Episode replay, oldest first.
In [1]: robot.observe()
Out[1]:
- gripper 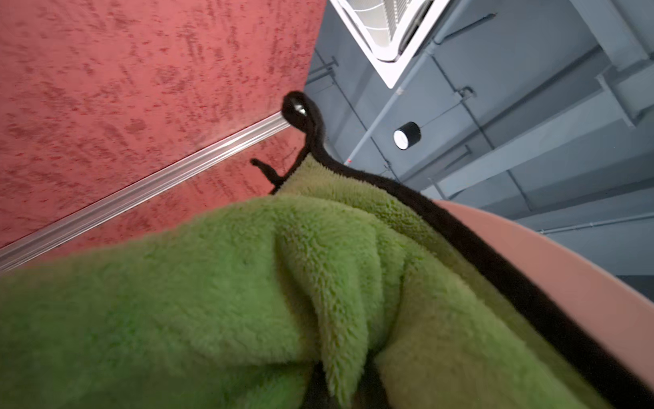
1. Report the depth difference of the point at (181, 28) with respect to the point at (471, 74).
-1.881 m
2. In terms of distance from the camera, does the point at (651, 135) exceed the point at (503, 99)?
no
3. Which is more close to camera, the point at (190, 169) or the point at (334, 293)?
the point at (334, 293)
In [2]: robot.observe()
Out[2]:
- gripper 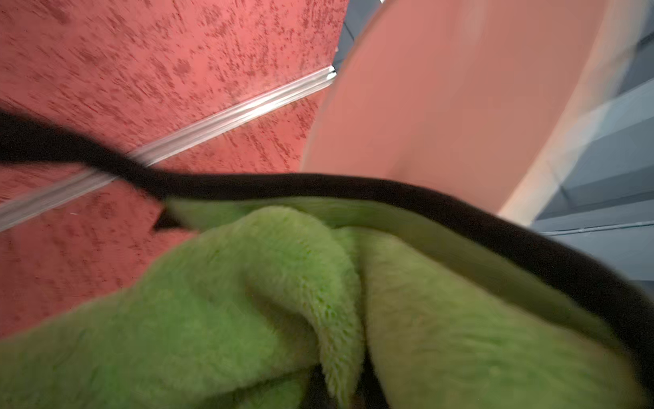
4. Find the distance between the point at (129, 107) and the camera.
0.559 m
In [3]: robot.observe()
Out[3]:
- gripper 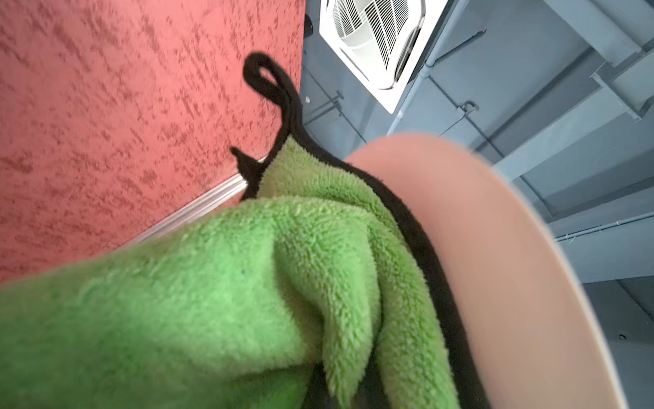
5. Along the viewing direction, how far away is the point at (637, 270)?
1.536 m
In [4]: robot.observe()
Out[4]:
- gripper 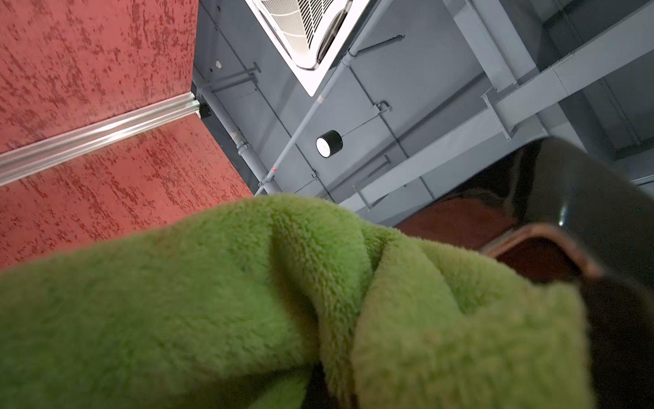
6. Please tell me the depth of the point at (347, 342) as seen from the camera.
0.075 m
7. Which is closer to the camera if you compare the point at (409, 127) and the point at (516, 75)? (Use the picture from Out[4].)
the point at (516, 75)
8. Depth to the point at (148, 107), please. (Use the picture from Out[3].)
0.445 m
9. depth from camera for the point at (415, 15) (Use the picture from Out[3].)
1.532 m
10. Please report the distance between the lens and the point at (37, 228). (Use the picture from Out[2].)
0.652 m
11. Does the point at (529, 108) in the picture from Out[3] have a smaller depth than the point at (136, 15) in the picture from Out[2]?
no
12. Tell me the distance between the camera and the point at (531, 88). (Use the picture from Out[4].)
1.305 m
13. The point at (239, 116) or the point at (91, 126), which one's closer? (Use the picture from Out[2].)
the point at (91, 126)
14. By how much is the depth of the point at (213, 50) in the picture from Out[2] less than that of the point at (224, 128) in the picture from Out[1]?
0.128 m
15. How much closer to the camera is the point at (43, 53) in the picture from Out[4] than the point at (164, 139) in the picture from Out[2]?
0.286 m
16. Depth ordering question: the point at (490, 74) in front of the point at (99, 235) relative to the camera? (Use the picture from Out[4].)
no
